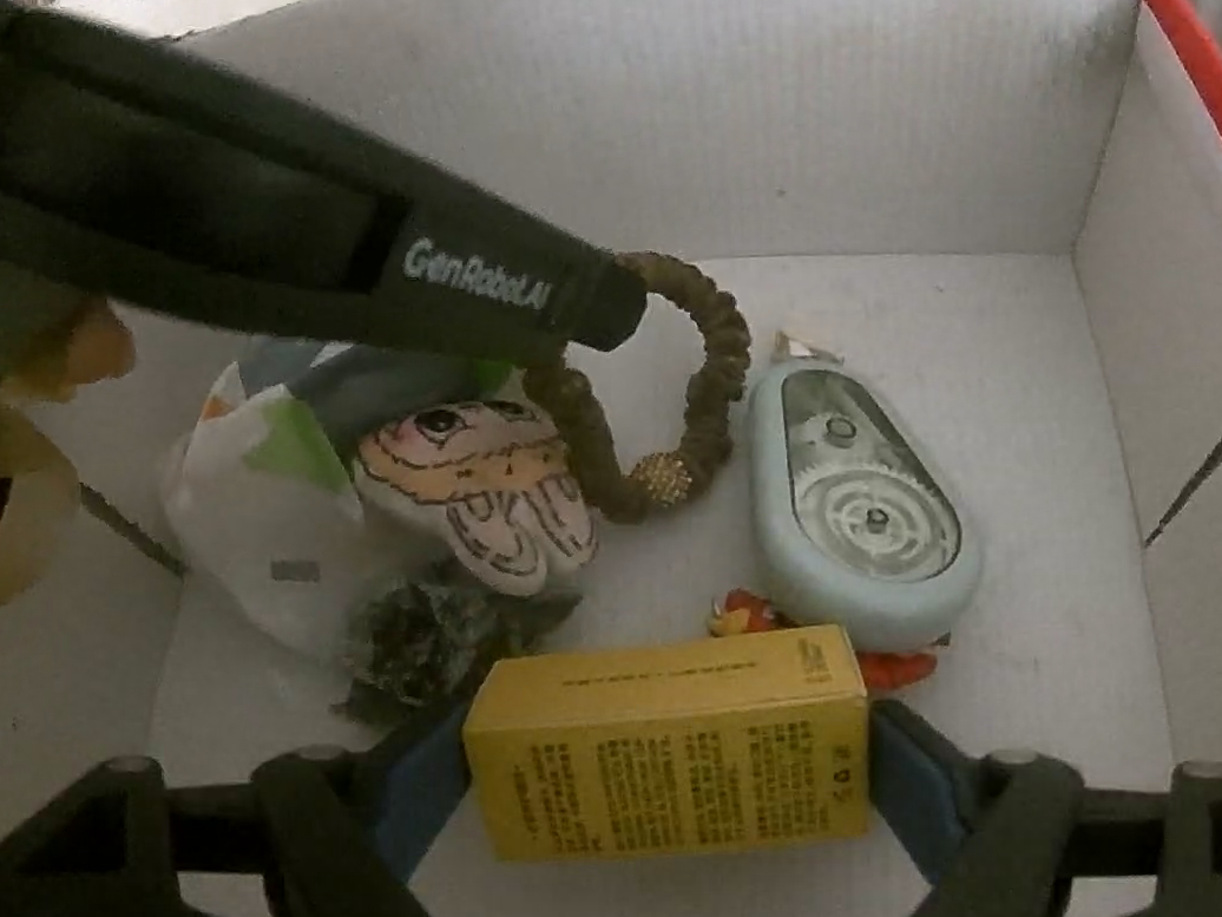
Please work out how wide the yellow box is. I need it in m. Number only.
0.033
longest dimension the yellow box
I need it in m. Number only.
0.058
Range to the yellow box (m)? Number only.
0.122
